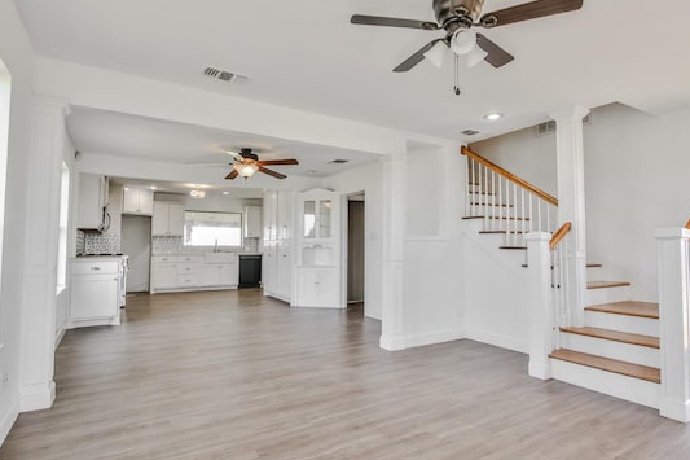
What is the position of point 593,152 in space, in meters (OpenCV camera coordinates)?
(2.91, -0.91, 4.67)

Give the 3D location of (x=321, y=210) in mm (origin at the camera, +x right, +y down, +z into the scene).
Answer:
(-427, -356, 7306)

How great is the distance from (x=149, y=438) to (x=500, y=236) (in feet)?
13.0

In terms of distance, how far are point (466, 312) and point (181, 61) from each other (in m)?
4.19

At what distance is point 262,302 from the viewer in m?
7.90

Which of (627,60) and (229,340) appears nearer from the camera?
(627,60)

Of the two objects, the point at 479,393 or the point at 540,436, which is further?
the point at 479,393

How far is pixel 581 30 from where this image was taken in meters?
2.50

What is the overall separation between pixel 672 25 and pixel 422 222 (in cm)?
355

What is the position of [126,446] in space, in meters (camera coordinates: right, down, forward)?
(-1.28, 1.26, 2.35)

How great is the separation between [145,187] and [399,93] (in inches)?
262

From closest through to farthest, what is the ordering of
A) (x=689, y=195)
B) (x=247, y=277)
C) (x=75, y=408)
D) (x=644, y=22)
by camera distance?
(x=644, y=22)
(x=75, y=408)
(x=689, y=195)
(x=247, y=277)

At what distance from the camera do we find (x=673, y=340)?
9.13 ft

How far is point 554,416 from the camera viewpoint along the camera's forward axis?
277 centimetres

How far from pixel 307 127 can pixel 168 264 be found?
21.5 ft

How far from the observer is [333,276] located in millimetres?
7185

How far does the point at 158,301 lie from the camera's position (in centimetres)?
795

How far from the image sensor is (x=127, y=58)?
2931mm

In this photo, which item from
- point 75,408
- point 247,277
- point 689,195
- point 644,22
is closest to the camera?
point 644,22

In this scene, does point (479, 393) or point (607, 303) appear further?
point (607, 303)

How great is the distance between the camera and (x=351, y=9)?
2.29 m

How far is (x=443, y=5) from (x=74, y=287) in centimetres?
571

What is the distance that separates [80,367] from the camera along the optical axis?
12.4 feet
